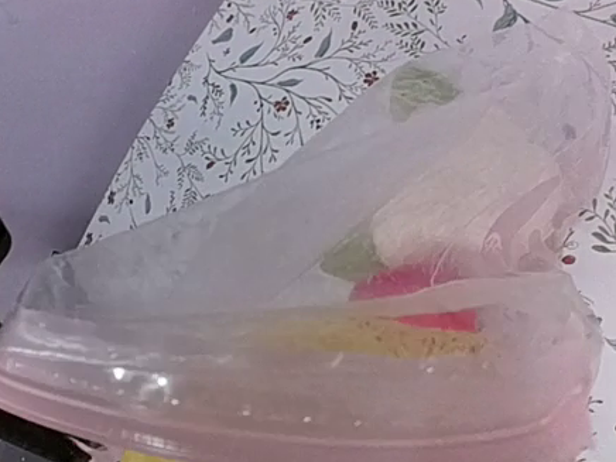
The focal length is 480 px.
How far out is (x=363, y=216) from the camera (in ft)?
0.970

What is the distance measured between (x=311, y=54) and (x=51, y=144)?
1.125ft

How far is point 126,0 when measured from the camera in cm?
50.2

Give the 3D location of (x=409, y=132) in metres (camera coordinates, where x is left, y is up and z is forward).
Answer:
(-0.067, 0.066, 0.313)

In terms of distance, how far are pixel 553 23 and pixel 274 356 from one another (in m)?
0.327

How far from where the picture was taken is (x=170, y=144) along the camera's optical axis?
20.05 inches

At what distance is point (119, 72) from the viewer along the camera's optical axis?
54.5 cm

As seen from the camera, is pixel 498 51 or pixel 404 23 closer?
pixel 498 51

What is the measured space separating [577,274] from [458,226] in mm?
78

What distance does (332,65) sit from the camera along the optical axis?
1.316ft

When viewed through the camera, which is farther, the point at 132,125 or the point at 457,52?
the point at 132,125

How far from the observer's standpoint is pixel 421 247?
0.265m

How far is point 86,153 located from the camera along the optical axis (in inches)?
22.38

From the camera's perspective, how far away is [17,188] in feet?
1.725

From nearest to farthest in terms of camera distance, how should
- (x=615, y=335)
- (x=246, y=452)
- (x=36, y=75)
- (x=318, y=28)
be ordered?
1. (x=246, y=452)
2. (x=615, y=335)
3. (x=318, y=28)
4. (x=36, y=75)

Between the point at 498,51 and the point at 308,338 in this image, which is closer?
the point at 308,338

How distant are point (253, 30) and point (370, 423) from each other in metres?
0.478

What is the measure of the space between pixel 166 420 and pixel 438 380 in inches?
1.79

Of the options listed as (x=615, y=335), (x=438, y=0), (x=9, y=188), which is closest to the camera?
(x=615, y=335)

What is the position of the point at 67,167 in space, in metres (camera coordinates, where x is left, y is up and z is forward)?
(0.306, 0.082, 0.559)

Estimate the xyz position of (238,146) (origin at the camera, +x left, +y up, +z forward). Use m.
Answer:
(0.065, 0.079, 0.444)

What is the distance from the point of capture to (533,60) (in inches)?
11.49

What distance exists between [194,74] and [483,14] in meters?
0.327
